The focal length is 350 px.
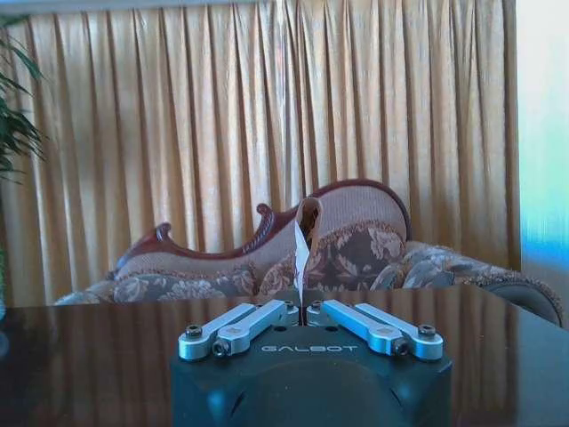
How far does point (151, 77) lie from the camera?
2406 millimetres

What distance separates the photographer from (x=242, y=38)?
2.38m

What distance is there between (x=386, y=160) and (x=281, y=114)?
811 millimetres

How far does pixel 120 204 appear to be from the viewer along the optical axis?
8.125ft

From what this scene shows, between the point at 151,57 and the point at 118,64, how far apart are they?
0.23m

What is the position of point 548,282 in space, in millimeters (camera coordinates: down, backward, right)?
(360, -1867, 1446)

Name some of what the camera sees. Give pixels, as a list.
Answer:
- thin upright wrapper (305, 237)

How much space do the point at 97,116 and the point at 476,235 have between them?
2.83 metres

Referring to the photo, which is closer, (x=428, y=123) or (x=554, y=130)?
(x=554, y=130)

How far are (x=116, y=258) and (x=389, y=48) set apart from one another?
2.45 m

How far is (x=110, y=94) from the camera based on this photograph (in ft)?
7.91

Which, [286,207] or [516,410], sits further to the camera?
[286,207]

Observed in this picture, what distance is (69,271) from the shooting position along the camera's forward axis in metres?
2.48

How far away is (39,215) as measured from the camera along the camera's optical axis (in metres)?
2.45

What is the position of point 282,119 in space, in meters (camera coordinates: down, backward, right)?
(-0.669, -2.415, 0.009)

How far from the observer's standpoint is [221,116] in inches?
95.29

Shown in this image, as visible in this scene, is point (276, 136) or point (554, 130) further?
point (276, 136)

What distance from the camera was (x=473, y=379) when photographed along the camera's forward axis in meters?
0.40
